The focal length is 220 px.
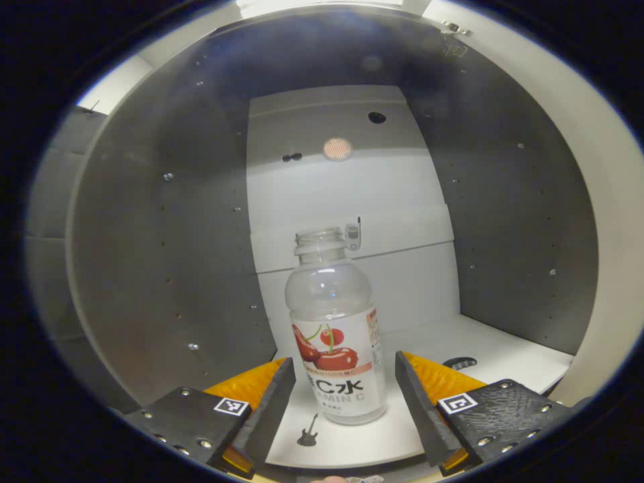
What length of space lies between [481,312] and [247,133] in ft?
2.139

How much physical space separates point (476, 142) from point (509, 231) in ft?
0.569

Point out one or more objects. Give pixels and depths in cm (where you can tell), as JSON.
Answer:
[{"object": "white back panel", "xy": [351, 201], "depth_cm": 40.4}, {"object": "cabinet", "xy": [499, 355], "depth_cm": 17.5}, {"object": "clear bottle", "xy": [335, 335]}]

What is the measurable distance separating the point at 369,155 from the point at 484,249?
0.311 meters

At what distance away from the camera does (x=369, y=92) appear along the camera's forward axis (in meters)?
0.429

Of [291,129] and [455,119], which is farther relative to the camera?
[291,129]

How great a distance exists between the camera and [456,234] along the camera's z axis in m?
0.375

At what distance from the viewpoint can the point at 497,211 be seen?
0.247 m

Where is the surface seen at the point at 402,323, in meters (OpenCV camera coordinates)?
(0.158, 0.185, 0.378)

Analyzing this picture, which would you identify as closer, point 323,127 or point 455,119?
point 455,119

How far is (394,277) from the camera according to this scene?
15.22 inches

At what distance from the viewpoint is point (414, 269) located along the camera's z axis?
0.387 meters

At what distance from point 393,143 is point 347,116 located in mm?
132

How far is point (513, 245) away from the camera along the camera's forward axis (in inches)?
8.67

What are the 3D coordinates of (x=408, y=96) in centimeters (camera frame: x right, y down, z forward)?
(21.5, -43.3, 40.1)

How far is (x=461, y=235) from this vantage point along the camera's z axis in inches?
14.13

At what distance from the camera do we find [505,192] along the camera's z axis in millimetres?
219
